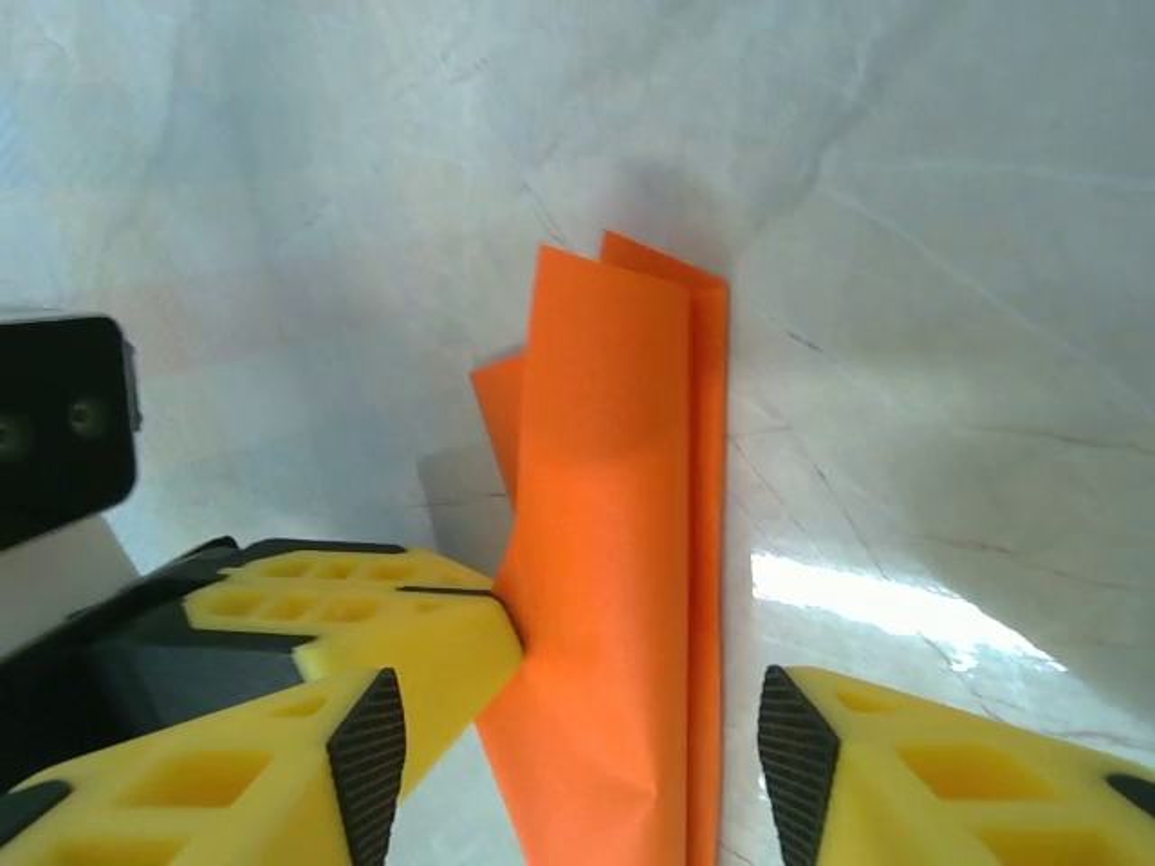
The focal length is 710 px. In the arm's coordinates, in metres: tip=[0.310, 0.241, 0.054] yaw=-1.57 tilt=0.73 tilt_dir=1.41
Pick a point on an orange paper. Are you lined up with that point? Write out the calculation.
Orange paper: at (607, 415)
Spot straight below the gripper: (746, 570)
Offset right in the picture: about -0.017 m
Offset up in the picture: about 0.029 m
Picture right, in the arm's axes = (cos(yaw), sin(yaw)) = (cos(-1.57), sin(-1.57)) = (0.001, -1.000)
Picture up, in the arm's axes = (-sin(yaw), cos(yaw)) = (1.000, 0.001)
Move = offset right * picture right + offset up * picture up = -0.017 * (0.001, -1.000) + 0.029 * (1.000, 0.001) = (0.029, 0.017) m
New position = tip + move = (0.310, 0.241) + (0.029, 0.017) = (0.339, 0.258) m
Length of the move = sqrt(0.029^2 + 0.017^2) = 0.034 m
Lined up (within 0.02 m)? 0.034 >= 0.02, so no
